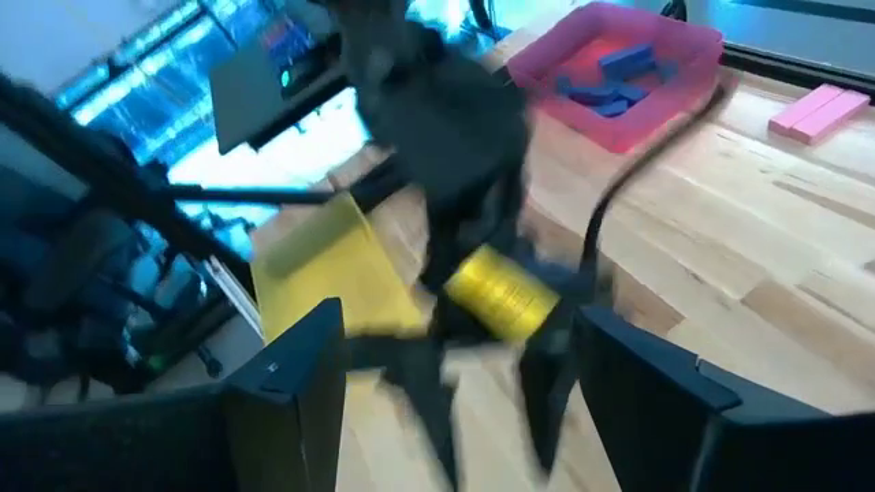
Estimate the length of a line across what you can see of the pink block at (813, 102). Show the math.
Real span ~ 7.9 cm
Edges: (774, 130), (836, 87)
Span in pixels = sqrt((836 - 774)**2 + (130 - 87)**2) = 75 px
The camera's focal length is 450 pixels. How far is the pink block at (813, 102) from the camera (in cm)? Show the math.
Depth = focal length * real span / span in pixels = 450 * 7.9 / 75 = 47.4 cm
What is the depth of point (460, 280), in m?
0.225
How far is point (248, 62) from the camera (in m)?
1.243
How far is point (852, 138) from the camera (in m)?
0.466
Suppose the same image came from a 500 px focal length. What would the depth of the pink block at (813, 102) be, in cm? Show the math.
Depth = focal length * real span / span in pixels = 500 * 7.9 / 75 = 52.7 cm
